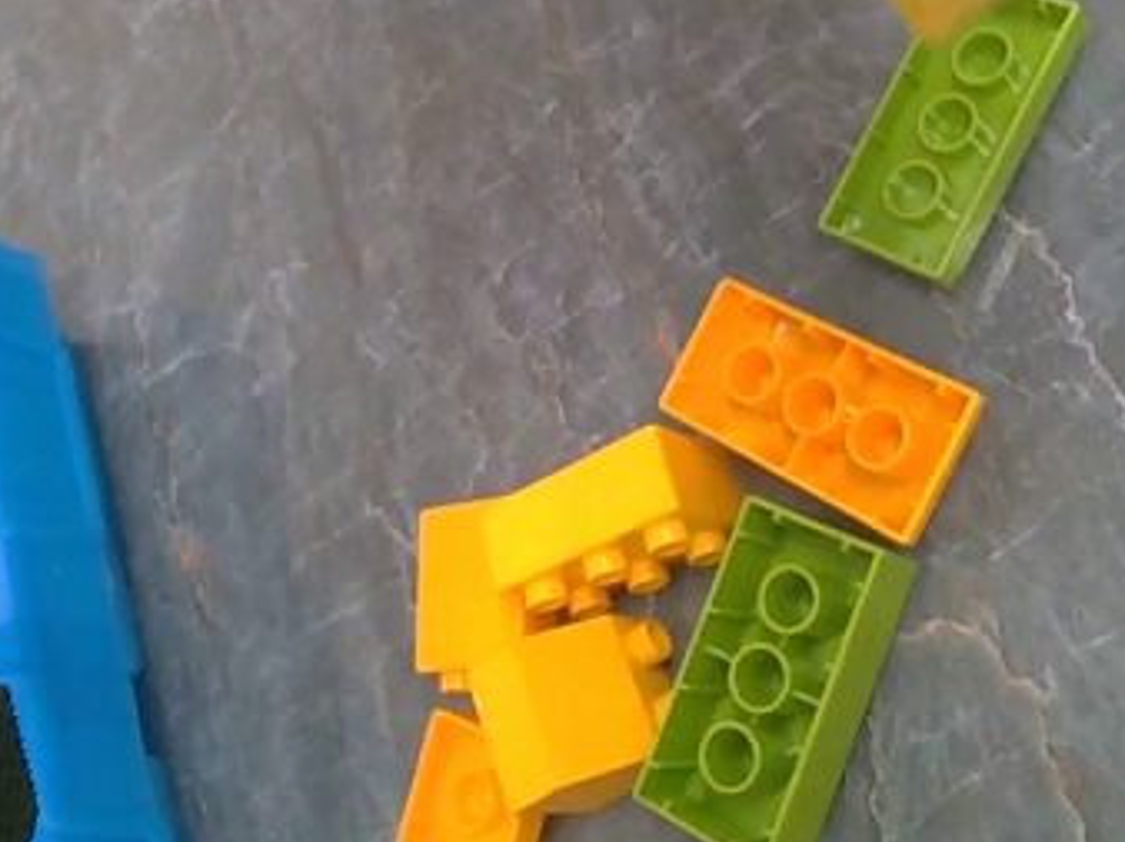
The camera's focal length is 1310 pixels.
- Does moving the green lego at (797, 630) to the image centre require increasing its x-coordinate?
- no
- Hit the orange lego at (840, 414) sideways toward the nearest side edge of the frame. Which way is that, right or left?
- right
